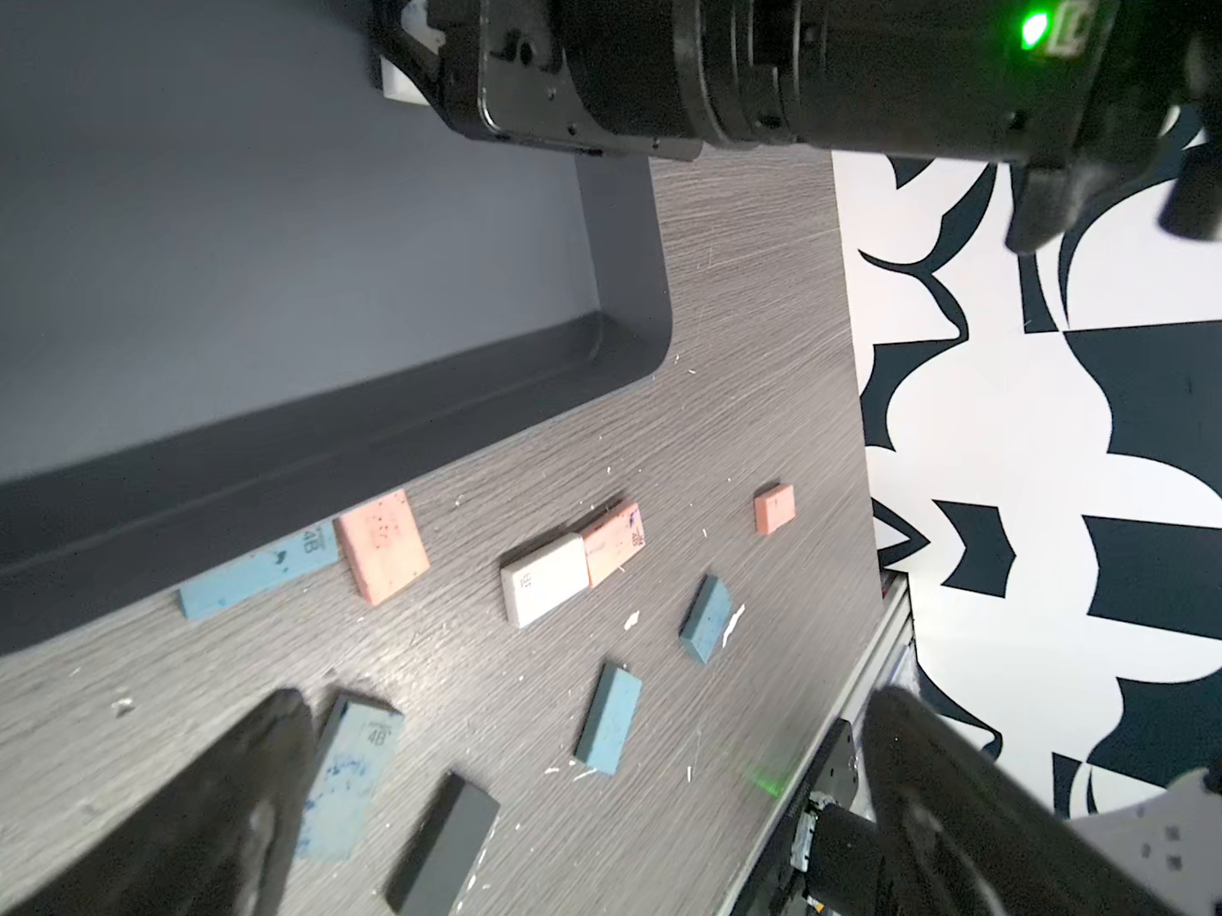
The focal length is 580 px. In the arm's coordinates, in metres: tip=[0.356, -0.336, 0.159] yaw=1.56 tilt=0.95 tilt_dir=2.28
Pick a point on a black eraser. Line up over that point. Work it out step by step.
Black eraser: at (427, 881)
Spot straight below the gripper: (274, 591)
Gap right in the picture ≈ 0.057 m
Gap up in the picture ≈ -0.109 m
Picture right, in the arm's axes = (cos(yaw), sin(yaw)) = (cos(1.56), sin(1.56)) = (0.011, 1.000)
Picture up, in the arm's axes = (-sin(yaw), cos(yaw)) = (-1.000, 0.011)
Move = gap right × picture right + gap up × picture up = 0.057 × (0.011, 1.000) + (-0.109) × (-1.000, 0.011) = (0.110, 0.056) m
Target = tip + move = (0.356, -0.336) + (0.110, 0.056) = (0.466, -0.280) m
Distance to move = √(0.110² + 0.056²) = 0.123 m
Lined up before the move (within 0.02 m)? 0.123 ≥ 0.02, so no
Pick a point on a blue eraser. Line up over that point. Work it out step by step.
Blue eraser: at (610, 716)
Spot straight below the gripper: (274, 591)
Gap right in the picture ≈ 0.163 m
Gap up in the picture ≈ -0.083 m
Picture right, in the arm's axes = (cos(yaw), sin(yaw)) = (cos(1.56), sin(1.56)) = (0.011, 1.000)
Picture up, in the arm's axes = (-sin(yaw), cos(yaw)) = (-1.000, 0.011)
Move = gap right × picture right + gap up × picture up = 0.163 × (0.011, 1.000) + (-0.083) × (-1.000, 0.011) = (0.085, 0.162) m
Target = tip + move = (0.356, -0.336) + (0.085, 0.162) = (0.441, -0.174) m
Distance to move = √(0.085² + 0.162²) = 0.183 m
Lined up before the move (within 0.02 m)? 0.183 ≥ 0.02, so no
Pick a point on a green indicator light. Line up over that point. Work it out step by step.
Green indicator light: at (1035, 28)
Spot straight below the gripper: (274, 591)
Gap right in the picture ≈ 0.025 m
Gap up in the picture ≈ 0.096 m
Picture right, in the arm's axes = (cos(yaw), sin(yaw)) = (cos(1.56), sin(1.56)) = (0.011, 1.000)
Picture up, in the arm's axes = (-sin(yaw), cos(yaw)) = (-1.000, 0.011)
Move = gap right × picture right + gap up × picture up = 0.025 × (0.011, 1.000) + 0.096 × (-1.000, 0.011) = (-0.096, 0.026) m
Target = tip + move = (0.356, -0.336) + (-0.096, 0.026) = (0.260, -0.310) m
Distance to move = √((-0.096)² + 0.026²) = 0.099 m
Lined up before the move (within 0.02 m)? 0.099 ≥ 0.02, so no
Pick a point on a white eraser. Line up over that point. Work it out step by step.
White eraser: at (547, 577)
Spot straight below the gripper: (274, 591)
Gap right in the picture ≈ 0.116 m
Gap up in the picture ≈ -0.011 m (measured parallel to the ground, though from here the point appears above the landing spot)
Picture right, in the arm's axes = (cos(yaw), sin(yaw)) = (cos(1.56), sin(1.56)) = (0.011, 1.000)
Picture up, in the arm's axes = (-sin(yaw), cos(yaw)) = (-1.000, 0.011)
Move = gap right × picture right + gap up × picture up = 0.116 × (0.011, 1.000) + (-0.011) × (-1.000, 0.011) = (0.012, 0.116) m
Target = tip + move = (0.356, -0.336) + (0.012, 0.116) = (0.368, -0.220) m
Distance to move = √(0.012² + 0.116²) = 0.117 m
Lined up before the move (within 0.02 m)? 0.117 ≥ 0.02, so no
